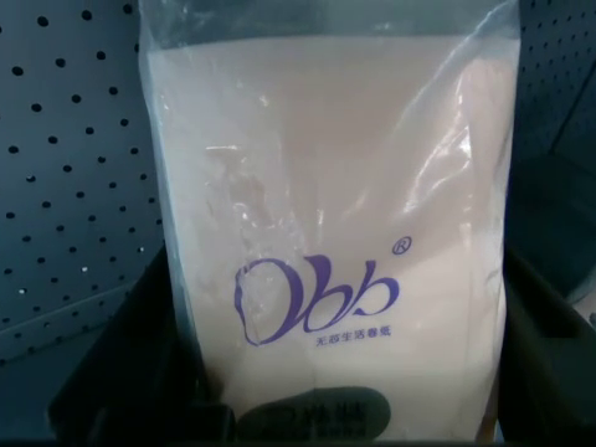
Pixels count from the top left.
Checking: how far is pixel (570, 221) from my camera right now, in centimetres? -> 53.2 centimetres
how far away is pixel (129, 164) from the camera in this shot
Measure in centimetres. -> 34.6 centimetres
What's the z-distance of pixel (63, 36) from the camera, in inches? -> 10.8 inches
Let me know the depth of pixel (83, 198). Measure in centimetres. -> 34.6 centimetres
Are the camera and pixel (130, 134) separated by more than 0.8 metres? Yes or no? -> No
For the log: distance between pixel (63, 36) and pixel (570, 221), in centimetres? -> 58.9 centimetres
